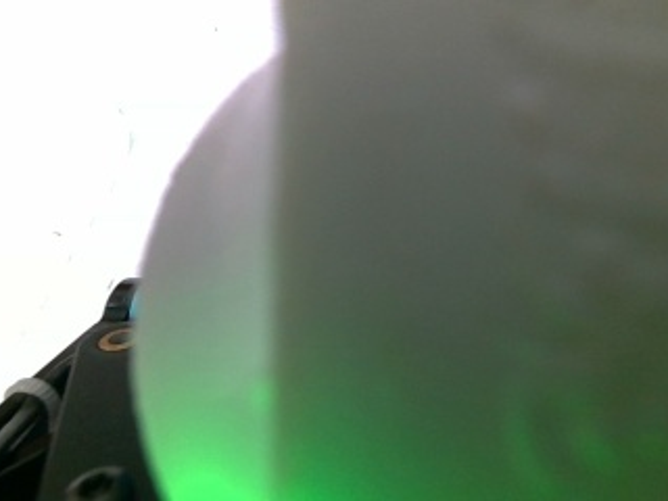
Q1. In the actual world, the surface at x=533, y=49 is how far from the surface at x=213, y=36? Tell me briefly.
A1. Straight line: 6.9 in.

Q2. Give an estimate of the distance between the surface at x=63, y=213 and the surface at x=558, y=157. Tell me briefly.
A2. approx 9.7 in

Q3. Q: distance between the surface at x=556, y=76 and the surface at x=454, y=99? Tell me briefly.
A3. About 2.3 in, straight-line.

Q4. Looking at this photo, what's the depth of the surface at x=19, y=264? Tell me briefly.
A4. 8.7 in from the camera.

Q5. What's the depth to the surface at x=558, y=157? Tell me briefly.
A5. About 8.7 in.

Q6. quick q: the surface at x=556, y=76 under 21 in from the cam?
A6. yes

